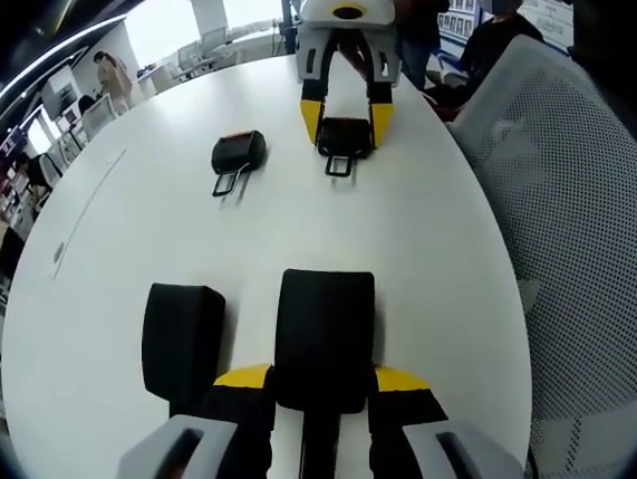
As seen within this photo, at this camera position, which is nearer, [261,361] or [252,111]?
[261,361]

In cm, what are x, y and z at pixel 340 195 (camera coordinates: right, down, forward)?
(1.9, -3.6, 19.4)

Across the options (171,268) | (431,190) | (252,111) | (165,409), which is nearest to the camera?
(165,409)

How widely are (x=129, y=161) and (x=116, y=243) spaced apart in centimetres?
19.7

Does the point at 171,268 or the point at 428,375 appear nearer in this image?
the point at 428,375

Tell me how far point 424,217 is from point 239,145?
0.185m

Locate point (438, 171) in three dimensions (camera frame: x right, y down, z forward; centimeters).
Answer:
(11.9, -6.9, 20.7)

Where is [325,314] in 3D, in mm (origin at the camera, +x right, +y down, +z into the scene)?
(3, 37, 114)

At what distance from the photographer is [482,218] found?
173 millimetres

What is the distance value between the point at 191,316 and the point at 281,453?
0.322 feet

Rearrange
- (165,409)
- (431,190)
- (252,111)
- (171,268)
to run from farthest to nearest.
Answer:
(252,111) → (431,190) → (171,268) → (165,409)

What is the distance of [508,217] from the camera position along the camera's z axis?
18.7 centimetres

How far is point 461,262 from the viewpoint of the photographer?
0.502 feet

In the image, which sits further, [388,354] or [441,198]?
[441,198]

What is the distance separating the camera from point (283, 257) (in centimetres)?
16.7

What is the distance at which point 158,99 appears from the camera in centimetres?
50.0

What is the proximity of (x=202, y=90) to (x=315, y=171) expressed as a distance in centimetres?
45.6

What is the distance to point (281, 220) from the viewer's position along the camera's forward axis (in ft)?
0.608

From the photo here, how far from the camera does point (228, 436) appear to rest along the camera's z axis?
0.154ft

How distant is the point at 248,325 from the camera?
141 millimetres

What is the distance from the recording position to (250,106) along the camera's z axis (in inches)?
12.54

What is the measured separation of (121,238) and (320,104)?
0.841 ft

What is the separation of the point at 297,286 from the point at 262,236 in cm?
6.9
